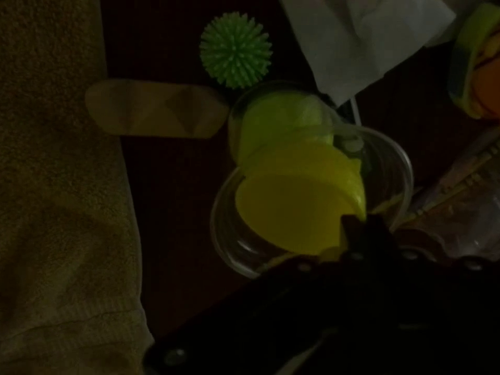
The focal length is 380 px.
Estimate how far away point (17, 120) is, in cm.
20.8
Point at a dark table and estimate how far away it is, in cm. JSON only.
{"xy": [178, 223], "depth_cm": 29.5}
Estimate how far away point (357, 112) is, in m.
0.265
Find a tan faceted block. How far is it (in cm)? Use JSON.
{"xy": [158, 108], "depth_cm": 21.8}
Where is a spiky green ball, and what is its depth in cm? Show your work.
Position in the image: (235, 51)
Opposite edges: (205, 69), (266, 32)
Span in pixels = sqrt((266 - 205)^2 + (69 - 32)^2) = 71 px
True span: about 4.0 cm
Depth = focal length * true span / span in pixels = 380 * 4.0 / 71 = 21.4 cm
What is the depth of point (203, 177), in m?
0.274
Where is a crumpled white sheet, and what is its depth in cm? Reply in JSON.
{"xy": [365, 45], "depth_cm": 21.5}
